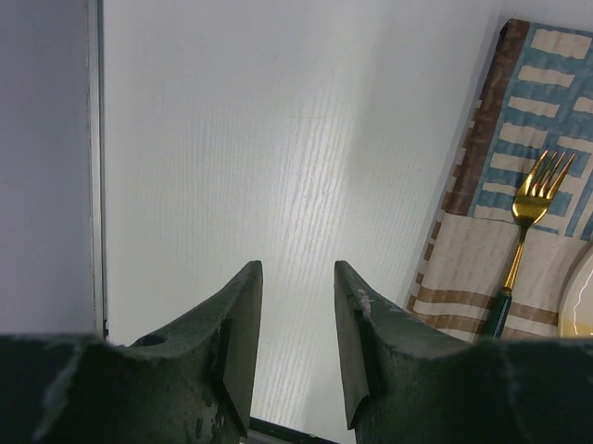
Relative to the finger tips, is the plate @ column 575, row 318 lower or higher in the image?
The plate @ column 575, row 318 is lower in the image.

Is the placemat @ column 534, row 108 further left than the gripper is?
No

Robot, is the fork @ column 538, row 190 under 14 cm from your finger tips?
No

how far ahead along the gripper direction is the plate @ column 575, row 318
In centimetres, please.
I'd say 3.3 cm.

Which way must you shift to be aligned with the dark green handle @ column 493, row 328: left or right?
Going by the photo, right.

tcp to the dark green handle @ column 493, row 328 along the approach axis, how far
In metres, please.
Around 0.035 m to go.

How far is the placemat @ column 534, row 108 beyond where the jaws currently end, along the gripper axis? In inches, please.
Roughly 5.0 in.

